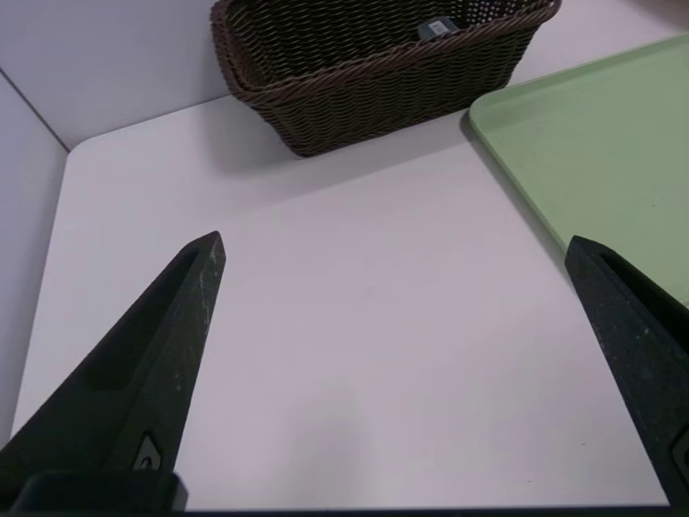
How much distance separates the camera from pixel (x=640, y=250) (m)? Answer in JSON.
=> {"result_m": 0.327}
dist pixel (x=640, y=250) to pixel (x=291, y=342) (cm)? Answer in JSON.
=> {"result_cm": 26.4}
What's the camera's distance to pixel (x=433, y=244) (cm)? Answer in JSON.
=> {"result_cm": 37.0}
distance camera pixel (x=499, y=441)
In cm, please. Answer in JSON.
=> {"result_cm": 27.1}
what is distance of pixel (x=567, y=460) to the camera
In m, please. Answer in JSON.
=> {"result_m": 0.258}
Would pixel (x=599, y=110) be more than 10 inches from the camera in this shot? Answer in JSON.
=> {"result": true}
